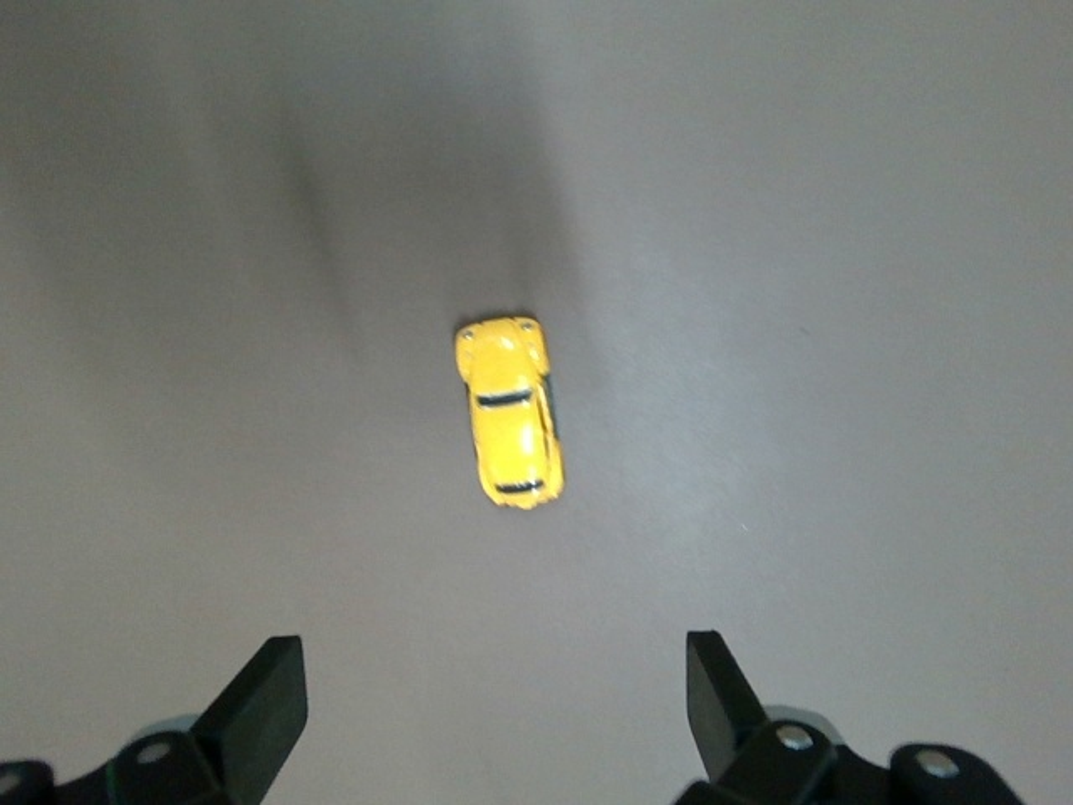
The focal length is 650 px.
Please estimate the real-world length of the car at pixel (508, 411), taking its longest visible dimension. Answer in centimetres. Digits only. Answer: 10.3
will need to grip the car at pixel (508, 411), how wide is it
Answer in centimetres. Digits only. Answer: 4.1
the depth at the car at pixel (508, 411)? Answer in centimetres. Digits only. Answer: 32.1
